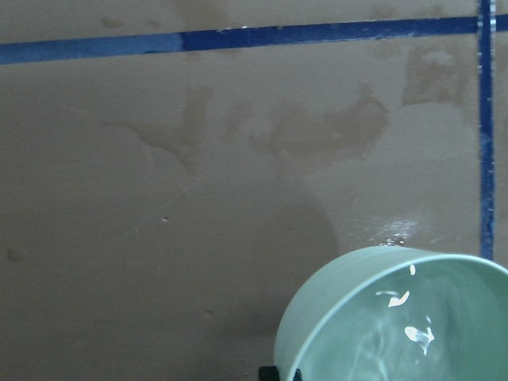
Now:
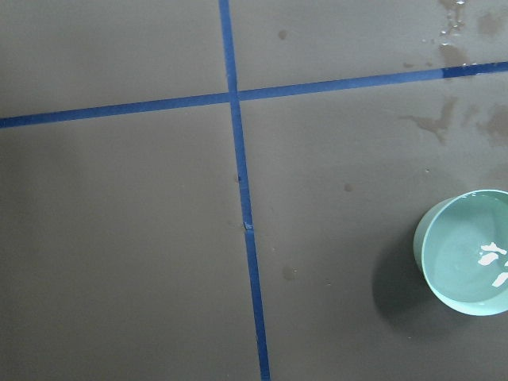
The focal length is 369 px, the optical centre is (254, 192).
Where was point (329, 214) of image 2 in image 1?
out of view
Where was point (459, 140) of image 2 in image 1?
[220, 164]
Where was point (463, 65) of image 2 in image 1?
[220, 28]
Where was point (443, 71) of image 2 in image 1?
[182, 37]
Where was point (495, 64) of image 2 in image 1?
[279, 28]
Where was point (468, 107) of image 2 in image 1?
[233, 106]
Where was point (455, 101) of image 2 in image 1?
[208, 94]
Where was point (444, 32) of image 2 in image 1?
out of view
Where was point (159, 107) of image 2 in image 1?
out of view
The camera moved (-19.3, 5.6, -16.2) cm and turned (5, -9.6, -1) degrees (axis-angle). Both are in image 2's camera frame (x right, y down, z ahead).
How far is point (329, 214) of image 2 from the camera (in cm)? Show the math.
In image 1: out of view, so can't triangulate
Depth by eye ~ 37.9 cm
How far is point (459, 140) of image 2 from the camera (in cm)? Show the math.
In image 1: (220, 164)
Lens distortion: small
Corrected for the turn = (220, 164) rotated by (-5, 9.6, 1) degrees = (282, 196)
Shift in x = 282 - 459 = -177 px
Pixels from centre = 282 - 254 = 28 px
Depth = (focal length * move right - pixels from centre * move ahead) / shift = (369 * (-19.3) - 28 * (-16.2)) / (-177) = (-7121.7 - (-453.6)) / (-177) = -6668.1 / (-177) = 37.7 cm
